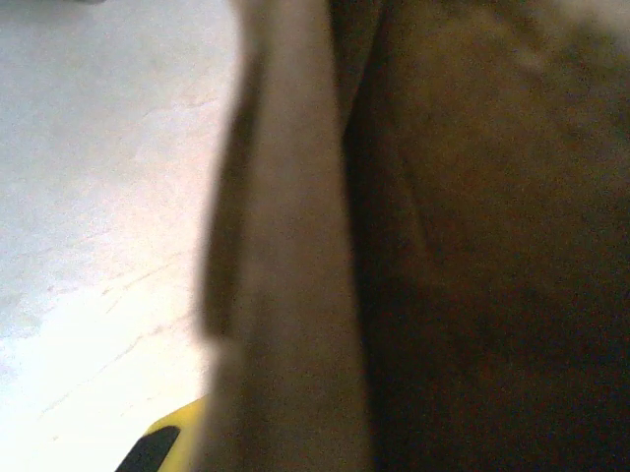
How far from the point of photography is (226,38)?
0.669 feet

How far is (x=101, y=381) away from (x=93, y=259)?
0.246 ft

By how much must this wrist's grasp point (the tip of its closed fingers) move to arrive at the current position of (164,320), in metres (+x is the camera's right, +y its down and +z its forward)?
(-0.088, 0.015, 0.139)

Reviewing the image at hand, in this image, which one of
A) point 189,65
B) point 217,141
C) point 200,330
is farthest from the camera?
point 200,330

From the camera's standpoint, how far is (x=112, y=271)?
0.672 feet

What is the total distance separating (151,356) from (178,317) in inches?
1.12

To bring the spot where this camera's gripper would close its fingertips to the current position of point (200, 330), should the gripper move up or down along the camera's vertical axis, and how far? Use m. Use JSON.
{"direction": "down", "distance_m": 0.025}

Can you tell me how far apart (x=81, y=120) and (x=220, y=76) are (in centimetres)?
7.3

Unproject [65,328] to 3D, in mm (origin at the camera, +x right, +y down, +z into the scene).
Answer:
(-127, 48, 199)

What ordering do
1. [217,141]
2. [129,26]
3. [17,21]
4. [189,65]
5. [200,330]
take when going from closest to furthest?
1. [17,21]
2. [129,26]
3. [189,65]
4. [217,141]
5. [200,330]

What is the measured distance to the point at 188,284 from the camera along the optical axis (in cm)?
23.4

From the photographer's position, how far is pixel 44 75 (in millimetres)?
163

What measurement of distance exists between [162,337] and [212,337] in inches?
1.32

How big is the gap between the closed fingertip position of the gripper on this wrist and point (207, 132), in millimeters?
162

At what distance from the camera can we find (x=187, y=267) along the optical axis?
0.756 feet

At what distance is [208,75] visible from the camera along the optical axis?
0.20 m

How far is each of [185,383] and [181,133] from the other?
161 millimetres

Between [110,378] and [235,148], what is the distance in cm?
15.2

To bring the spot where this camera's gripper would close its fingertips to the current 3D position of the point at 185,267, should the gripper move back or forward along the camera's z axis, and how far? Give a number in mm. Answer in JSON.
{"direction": "forward", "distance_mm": 137}

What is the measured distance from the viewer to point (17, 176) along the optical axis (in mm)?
168

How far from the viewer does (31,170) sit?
17.0cm

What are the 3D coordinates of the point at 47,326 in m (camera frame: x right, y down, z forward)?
(-0.132, 0.045, 0.194)

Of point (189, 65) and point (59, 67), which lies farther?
point (189, 65)

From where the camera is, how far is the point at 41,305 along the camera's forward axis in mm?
189

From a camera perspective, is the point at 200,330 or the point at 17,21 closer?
the point at 17,21

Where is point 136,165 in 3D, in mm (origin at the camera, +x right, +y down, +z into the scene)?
(-88, -36, 196)

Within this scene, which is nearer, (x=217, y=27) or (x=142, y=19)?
(x=142, y=19)
